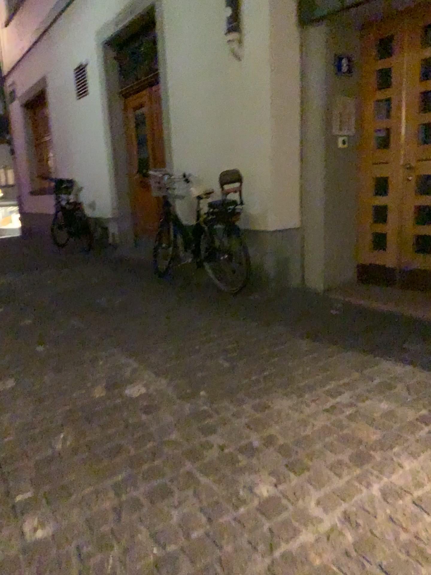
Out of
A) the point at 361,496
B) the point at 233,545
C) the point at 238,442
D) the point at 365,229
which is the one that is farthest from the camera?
the point at 365,229

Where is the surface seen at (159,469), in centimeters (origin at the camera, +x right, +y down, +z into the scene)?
(-22, 75, 188)

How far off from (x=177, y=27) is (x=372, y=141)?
236 centimetres

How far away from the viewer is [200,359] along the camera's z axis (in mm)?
2877

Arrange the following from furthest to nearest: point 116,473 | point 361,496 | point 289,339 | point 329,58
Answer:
point 329,58 → point 289,339 → point 116,473 → point 361,496

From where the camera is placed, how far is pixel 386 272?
13.2ft

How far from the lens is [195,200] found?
182 inches

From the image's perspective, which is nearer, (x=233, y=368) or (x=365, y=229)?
(x=233, y=368)

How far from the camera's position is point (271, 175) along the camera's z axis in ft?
13.1

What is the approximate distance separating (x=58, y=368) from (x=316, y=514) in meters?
1.81

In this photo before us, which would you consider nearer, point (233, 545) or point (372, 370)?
point (233, 545)

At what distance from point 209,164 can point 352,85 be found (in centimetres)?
148

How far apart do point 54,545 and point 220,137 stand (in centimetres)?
369

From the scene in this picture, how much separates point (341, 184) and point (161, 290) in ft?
6.06

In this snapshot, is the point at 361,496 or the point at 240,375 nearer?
the point at 361,496

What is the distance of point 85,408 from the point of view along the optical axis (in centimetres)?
236

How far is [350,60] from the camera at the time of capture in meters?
3.85

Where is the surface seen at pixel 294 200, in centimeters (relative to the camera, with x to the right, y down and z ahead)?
(68, -69, 402)

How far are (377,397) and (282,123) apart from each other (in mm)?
2499

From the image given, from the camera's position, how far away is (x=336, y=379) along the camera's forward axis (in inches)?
99.2

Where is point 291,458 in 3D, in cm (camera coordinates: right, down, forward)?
(31, 71, 189)

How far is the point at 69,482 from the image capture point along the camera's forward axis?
1.82m

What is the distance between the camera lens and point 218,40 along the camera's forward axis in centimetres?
424
